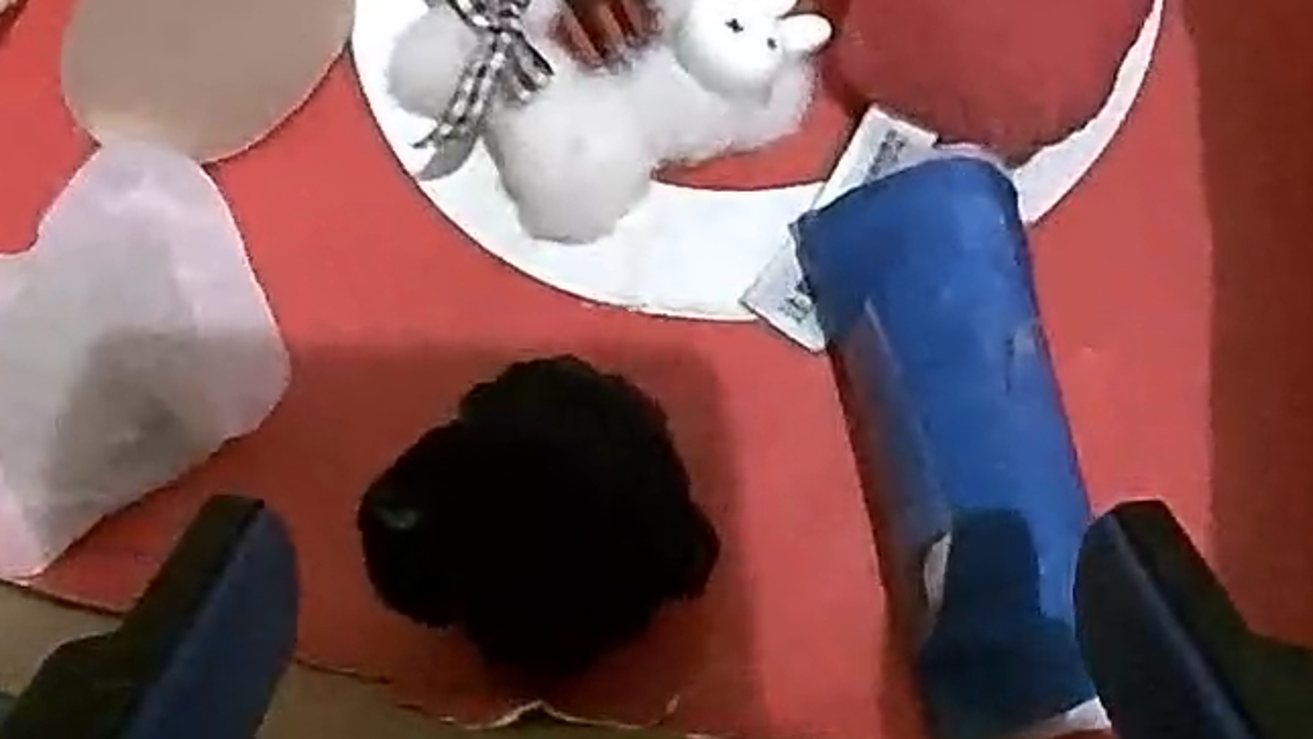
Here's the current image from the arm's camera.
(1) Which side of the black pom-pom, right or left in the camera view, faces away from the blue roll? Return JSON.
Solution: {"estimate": "left"}
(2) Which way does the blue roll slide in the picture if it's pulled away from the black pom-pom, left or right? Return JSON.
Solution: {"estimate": "right"}
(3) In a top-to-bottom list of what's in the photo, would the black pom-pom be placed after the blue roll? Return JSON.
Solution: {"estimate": "yes"}
